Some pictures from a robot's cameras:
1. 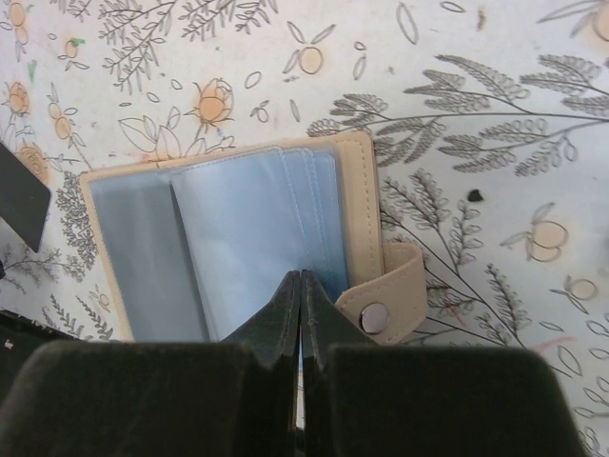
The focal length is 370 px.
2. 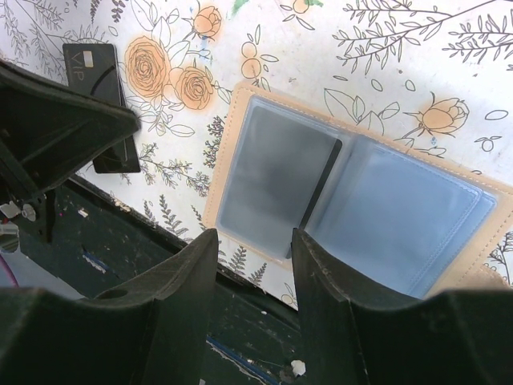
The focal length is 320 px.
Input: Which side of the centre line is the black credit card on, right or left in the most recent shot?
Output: left
